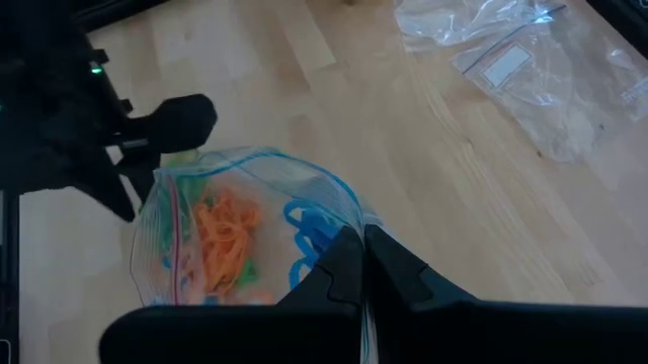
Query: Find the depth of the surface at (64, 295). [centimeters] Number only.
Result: 34.0
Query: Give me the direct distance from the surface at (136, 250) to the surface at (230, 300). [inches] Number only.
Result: 4.9
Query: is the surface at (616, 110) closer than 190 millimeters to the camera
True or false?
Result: false
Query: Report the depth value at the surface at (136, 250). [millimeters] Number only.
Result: 347
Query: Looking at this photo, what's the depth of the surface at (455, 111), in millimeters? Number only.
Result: 353
